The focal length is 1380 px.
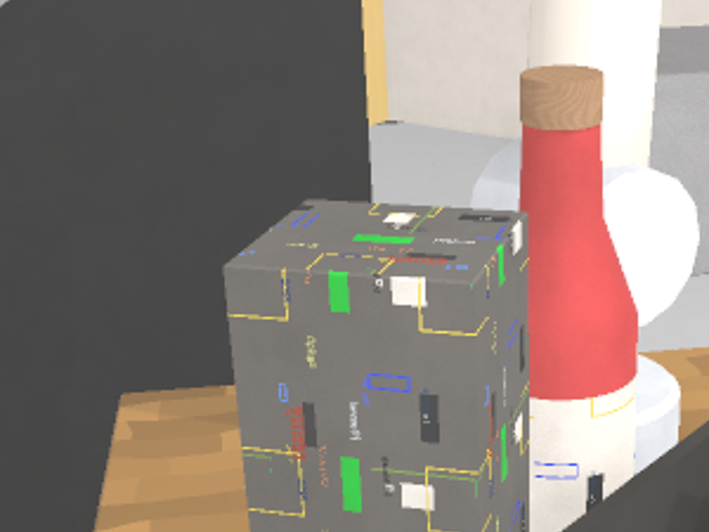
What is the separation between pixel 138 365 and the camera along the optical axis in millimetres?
1798

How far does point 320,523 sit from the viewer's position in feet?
1.41

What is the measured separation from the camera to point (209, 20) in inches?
65.41

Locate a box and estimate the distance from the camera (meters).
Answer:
(388,502), 0.420 meters

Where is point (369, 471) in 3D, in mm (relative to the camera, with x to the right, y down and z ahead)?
(5, 62, 418)

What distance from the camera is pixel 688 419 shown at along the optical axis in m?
0.75

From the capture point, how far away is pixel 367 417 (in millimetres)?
412

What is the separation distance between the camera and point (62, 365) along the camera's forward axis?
5.874ft

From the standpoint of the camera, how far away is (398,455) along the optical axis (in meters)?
0.41

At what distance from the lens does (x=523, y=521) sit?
1.550 feet
